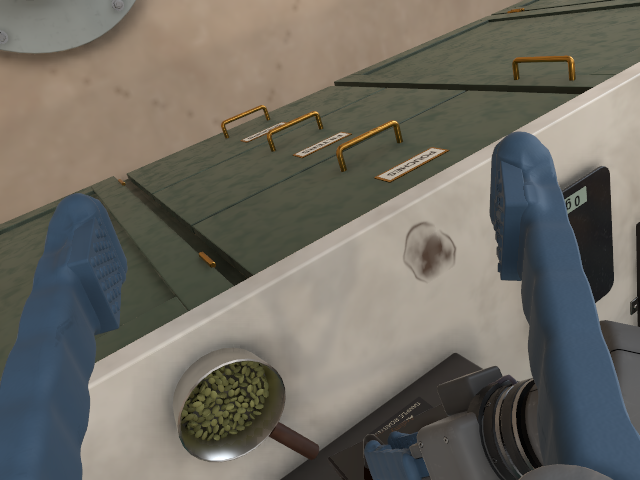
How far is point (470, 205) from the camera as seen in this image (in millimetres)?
640

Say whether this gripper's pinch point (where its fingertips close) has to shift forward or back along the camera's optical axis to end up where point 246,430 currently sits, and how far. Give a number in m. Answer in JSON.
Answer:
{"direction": "forward", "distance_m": 0.365}

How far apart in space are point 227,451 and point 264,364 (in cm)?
10.0

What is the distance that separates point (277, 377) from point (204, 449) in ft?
0.32

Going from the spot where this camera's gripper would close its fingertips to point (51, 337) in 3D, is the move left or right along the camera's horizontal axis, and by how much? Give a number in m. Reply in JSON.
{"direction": "left", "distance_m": 0.054}

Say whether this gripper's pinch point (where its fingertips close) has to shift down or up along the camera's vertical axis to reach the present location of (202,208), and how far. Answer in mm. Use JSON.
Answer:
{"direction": "up", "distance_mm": 37}

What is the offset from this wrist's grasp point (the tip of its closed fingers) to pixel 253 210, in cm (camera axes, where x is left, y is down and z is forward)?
(8.9, -3.0, 57.0)

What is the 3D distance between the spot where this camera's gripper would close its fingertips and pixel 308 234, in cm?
44.9

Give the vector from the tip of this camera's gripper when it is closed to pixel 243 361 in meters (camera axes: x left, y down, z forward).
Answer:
(0.065, 0.126, 0.314)

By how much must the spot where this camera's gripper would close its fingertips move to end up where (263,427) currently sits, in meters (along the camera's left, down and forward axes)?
(0.051, 0.205, 0.360)

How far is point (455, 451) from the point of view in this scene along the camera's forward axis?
0.31m

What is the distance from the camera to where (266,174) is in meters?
0.87

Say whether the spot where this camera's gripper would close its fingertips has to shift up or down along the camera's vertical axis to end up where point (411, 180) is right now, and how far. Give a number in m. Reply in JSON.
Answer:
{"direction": "up", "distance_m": 0.065}

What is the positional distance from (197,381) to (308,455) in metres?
0.16

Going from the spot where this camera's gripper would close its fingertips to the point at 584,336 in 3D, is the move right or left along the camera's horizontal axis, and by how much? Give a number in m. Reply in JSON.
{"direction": "right", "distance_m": 0.055}

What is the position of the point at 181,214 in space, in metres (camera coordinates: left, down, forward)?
(0.218, -0.040, 0.820)

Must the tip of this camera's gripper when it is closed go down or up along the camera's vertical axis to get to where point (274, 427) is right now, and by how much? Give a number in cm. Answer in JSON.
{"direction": "down", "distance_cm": 20.3}

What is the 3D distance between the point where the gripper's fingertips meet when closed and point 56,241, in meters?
0.08

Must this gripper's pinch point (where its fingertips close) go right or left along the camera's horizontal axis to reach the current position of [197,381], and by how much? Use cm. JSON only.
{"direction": "left", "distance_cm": 10.4}

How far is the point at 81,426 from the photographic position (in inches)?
4.53
